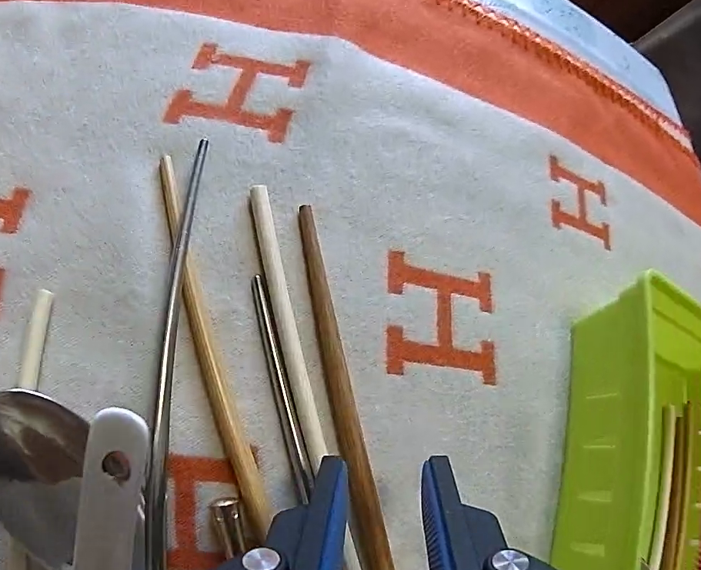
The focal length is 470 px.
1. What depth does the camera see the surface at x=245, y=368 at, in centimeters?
13.9
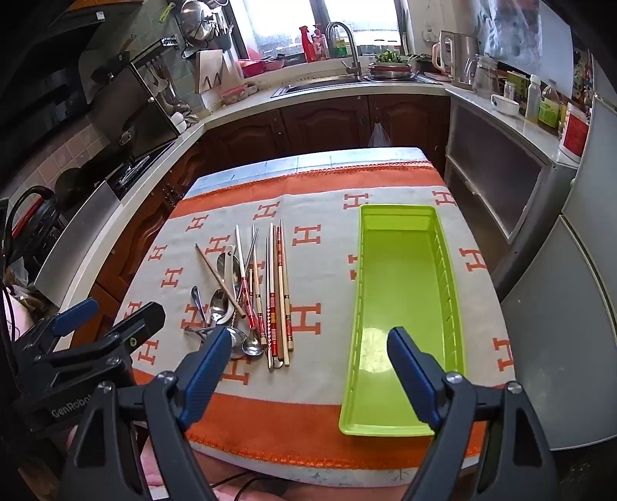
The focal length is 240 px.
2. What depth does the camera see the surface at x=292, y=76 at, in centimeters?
108.5
